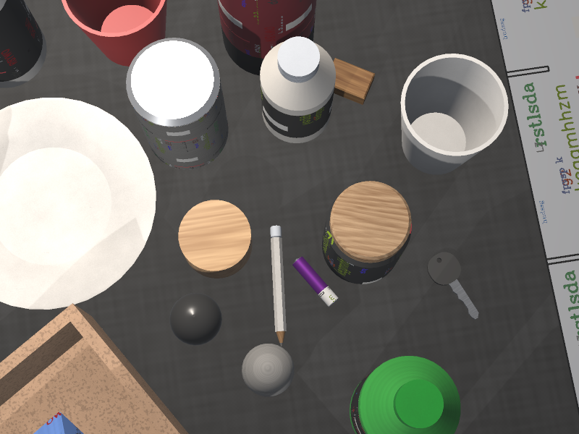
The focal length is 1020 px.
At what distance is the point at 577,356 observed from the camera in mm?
1479

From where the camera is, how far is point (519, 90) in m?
1.57

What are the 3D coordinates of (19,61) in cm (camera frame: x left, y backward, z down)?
(21.3, -80.1, -12.3)

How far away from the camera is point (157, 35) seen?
0.80 metres

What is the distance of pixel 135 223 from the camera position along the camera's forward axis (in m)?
0.80

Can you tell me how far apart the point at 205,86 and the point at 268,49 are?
0.09m

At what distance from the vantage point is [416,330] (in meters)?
0.80

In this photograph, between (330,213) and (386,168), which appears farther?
(386,168)

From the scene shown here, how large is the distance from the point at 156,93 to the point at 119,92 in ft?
0.45

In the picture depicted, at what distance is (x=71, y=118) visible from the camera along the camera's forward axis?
81.8cm

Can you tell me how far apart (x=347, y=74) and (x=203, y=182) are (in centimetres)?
14.6

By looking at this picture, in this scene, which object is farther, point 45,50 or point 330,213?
point 45,50

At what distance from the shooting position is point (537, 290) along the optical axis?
0.80 meters

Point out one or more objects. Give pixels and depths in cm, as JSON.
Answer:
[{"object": "bottle", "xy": [297, 90], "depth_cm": 73.6}, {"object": "can", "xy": [179, 102], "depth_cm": 70.8}]

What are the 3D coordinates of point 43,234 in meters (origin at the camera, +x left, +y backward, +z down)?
(0.195, -0.808, 0.014)

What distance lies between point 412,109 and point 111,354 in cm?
29.8

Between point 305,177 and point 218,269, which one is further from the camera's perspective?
point 305,177

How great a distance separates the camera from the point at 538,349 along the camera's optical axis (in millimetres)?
794
